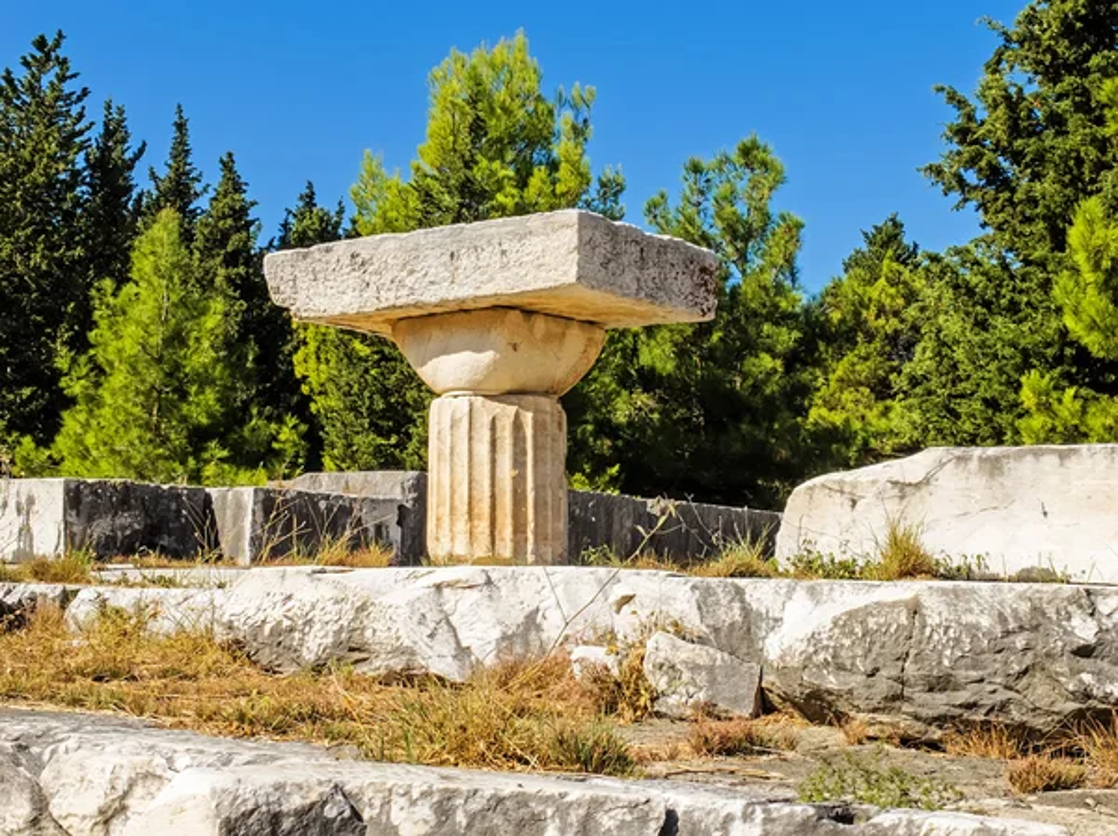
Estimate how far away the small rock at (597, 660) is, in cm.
426.2
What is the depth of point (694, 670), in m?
4.07
